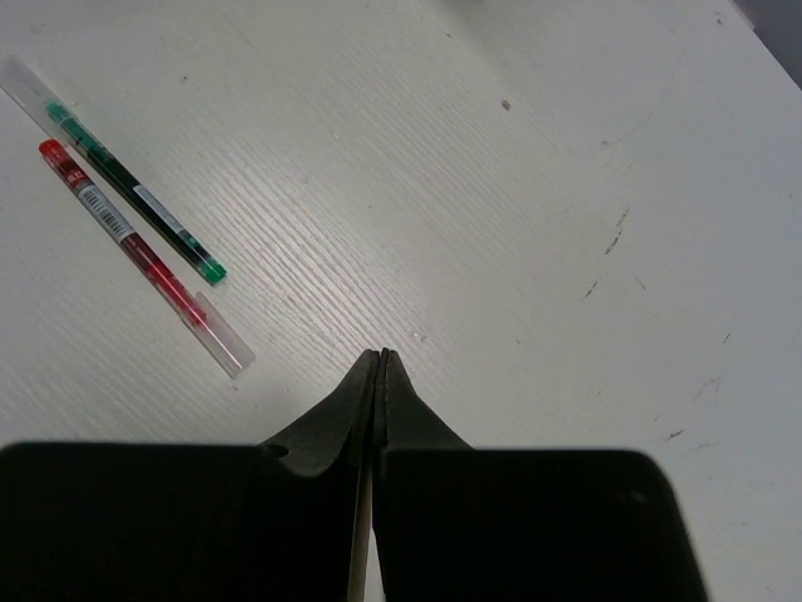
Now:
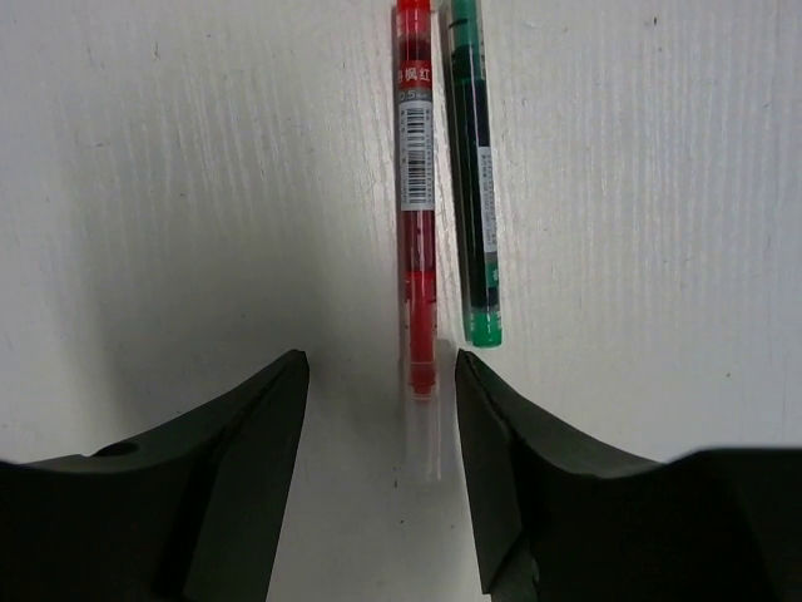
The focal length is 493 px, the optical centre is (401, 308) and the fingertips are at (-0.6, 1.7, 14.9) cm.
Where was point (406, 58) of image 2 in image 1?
[64, 172]
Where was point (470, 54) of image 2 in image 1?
[96, 149]
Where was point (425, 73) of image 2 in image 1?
[79, 173]
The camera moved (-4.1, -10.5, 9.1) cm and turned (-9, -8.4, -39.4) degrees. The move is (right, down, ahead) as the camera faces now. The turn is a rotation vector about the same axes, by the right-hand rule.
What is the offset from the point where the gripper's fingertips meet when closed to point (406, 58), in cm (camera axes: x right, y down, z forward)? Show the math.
Match in image 1: (64, 172)
Lens distortion: small
Without the rotation = (64, 172) rotated by (9, 8.4, 39.4) degrees = (318, -66)
Parallax in y = -66 - 58 = -124 px
Pixels from centre = -66 - 308 = -374 px
Depth = (focal length × move down - pixels from centre × move ahead) / parallax = (493 × (-10.5) - (-374) × 9.1) / (-124) = (-5176.5 - (-3403.4)) / (-124) = -1773.1 / (-124) = 14.3 cm
Right of the camera = (x - centre x) × depth / focal length = (406 - 401) × 14.3 / 493 = 0.1 cm
Down from the camera = (y - centre y) × depth / focal length = (58 - 308) × 14.3 / 493 = -7.3 cm
Offset = (right, down, depth) - fingertips = (0.1, -7.3, 14.3) - (-0.6, 1.7, 14.9) = (0.7, -9.0, -0.6) cm
Would closing now pinch that exact spot? no
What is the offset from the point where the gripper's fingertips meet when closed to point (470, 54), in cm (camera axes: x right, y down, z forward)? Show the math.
Match in image 1: (96, 149)
Lens distortion: small
Without the rotation = (96, 149) rotated by (9, 8.4, 39.4) degrees = (357, -68)
Parallax in y = -68 - 54 = -122 px
Pixels from centre = -68 - 308 = -376 px
Depth = (focal length × move down - pixels from centre × move ahead) / parallax = (493 × (-10.5) - (-376) × 9.1) / (-122) = (-5176.5 - (-3421.6)) / (-122) = -1754.9 / (-122) = 14.4 cm
Right of the camera = (x - centre x) × depth / focal length = (470 - 401) × 14.4 / 493 = 2.0 cm
Down from the camera = (y - centre y) × depth / focal length = (54 - 308) × 14.4 / 493 = -7.4 cm
Offset = (right, down, depth) - fingertips = (2.0, -7.4, 14.4) - (-0.6, 1.7, 14.9) = (2.6, -9.1, -0.5) cm
Would closing now pinch that exact spot? no
